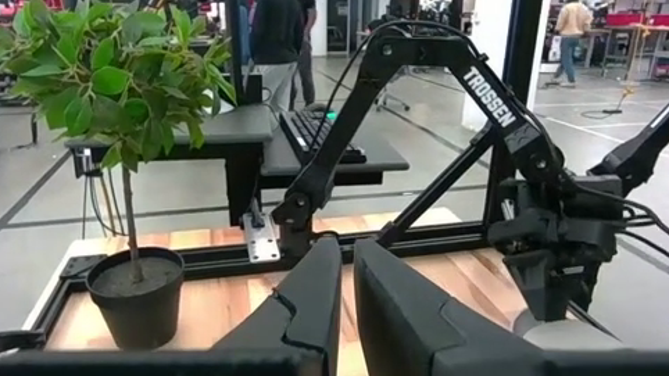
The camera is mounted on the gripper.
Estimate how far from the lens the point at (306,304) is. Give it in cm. 7.1 cm.
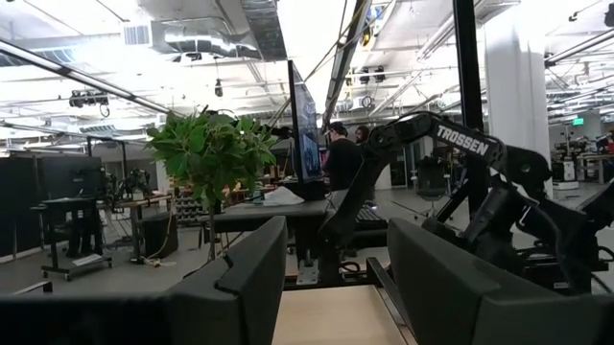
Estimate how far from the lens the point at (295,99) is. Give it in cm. 105.9 cm.
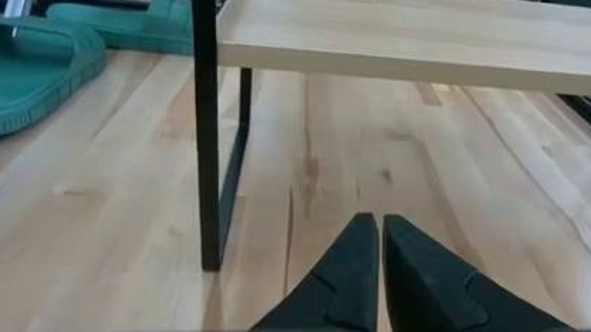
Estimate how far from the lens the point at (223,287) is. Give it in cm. 29.4 cm.
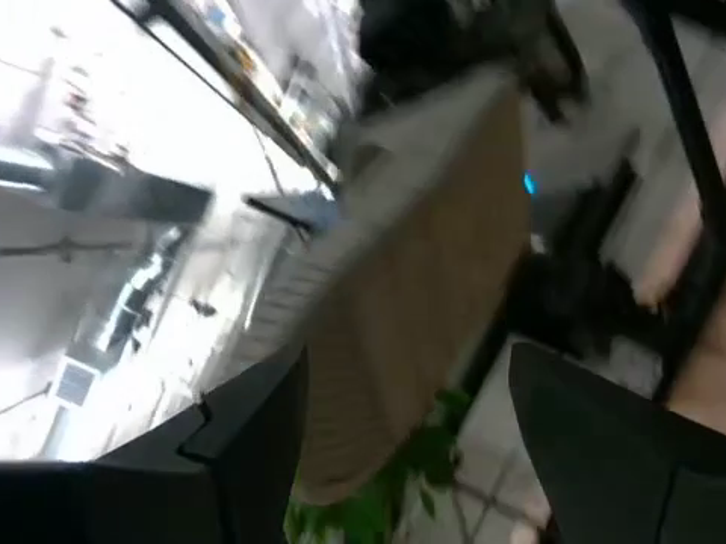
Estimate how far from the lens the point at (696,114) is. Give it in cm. 56.7 cm.
